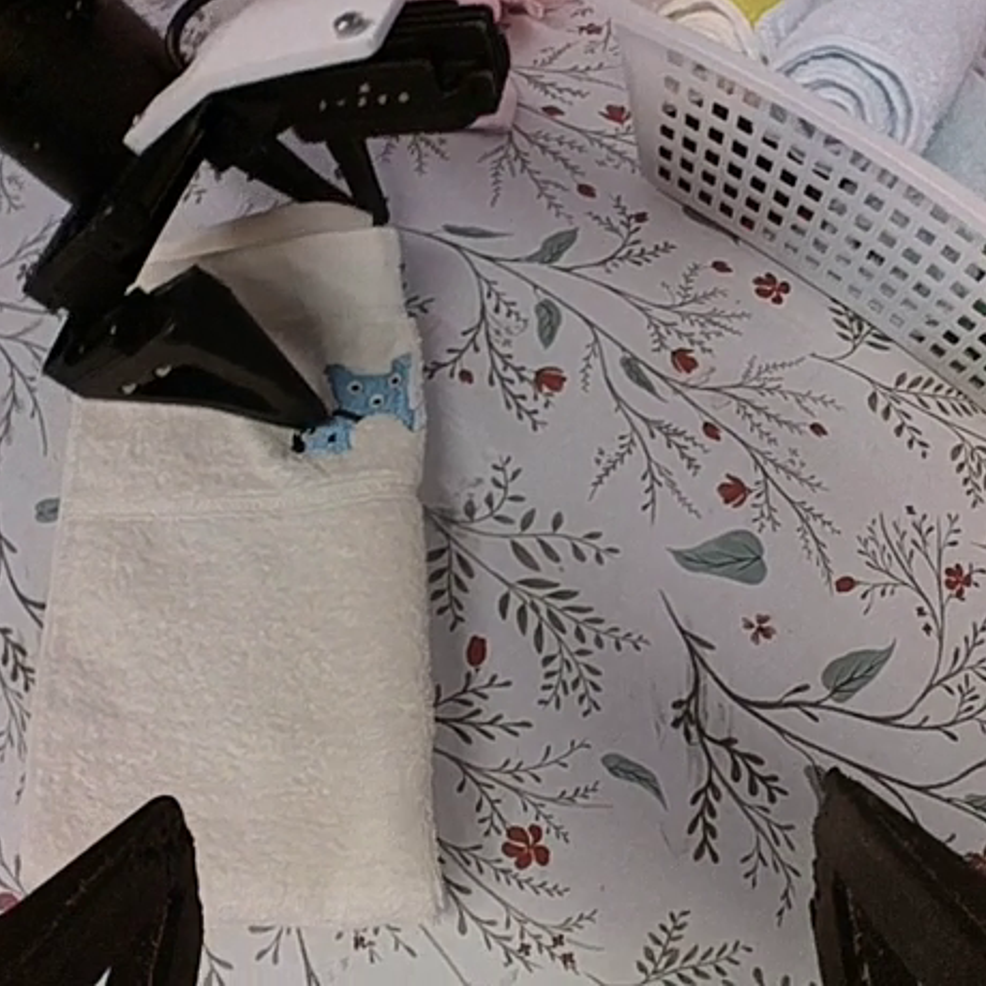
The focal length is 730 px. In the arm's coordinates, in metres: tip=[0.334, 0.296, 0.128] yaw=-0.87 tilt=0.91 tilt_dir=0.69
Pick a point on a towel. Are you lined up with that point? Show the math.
Towel: pixel (236, 644)
Where the gripper would land if lowered straight down: (500, 825)
Gap right in the image ≈ -0.078 m
Gap up in the image ≈ 0.052 m
Image right, in the arm's axes = (cos(yaw), sin(yaw)) = (cos(-0.87), sin(-0.87)) = (0.645, -0.764)
Image up, in the arm's axes = (-sin(yaw), cos(yaw)) = (0.764, 0.645)
Move = gap right · image right + gap up · image up = -0.078 · (0.645, -0.764) + 0.052 · (0.764, 0.645) = (-0.011, 0.093) m
New position = tip + move = (0.334, 0.296) + (-0.011, 0.093) = (0.323, 0.389) m
Length of the move = √((-0.011)² + 0.093²) = 0.094 m
Lined up (within 0.02 m)? 0.094 ≥ 0.02, so no
